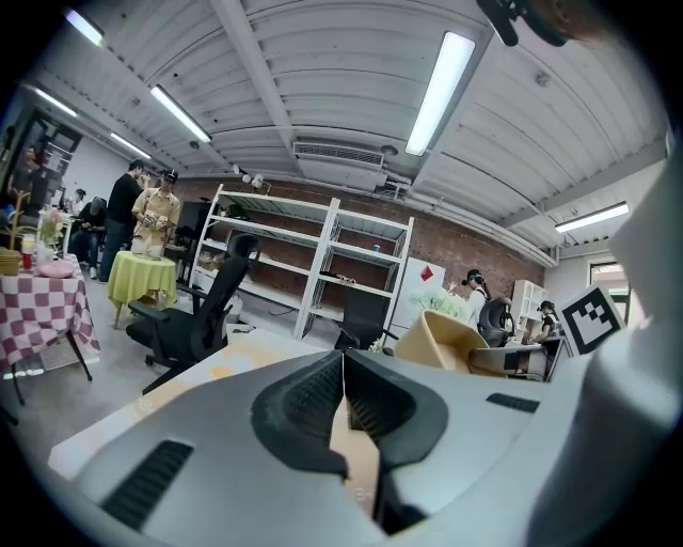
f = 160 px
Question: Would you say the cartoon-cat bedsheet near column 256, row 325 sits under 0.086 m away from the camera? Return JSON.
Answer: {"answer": null}

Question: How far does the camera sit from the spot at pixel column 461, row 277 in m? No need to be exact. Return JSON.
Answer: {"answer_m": 2.3}

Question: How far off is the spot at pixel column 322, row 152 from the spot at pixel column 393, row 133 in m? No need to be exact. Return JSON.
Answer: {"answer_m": 0.9}

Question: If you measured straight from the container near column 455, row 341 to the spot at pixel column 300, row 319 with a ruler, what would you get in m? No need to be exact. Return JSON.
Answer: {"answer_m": 1.8}

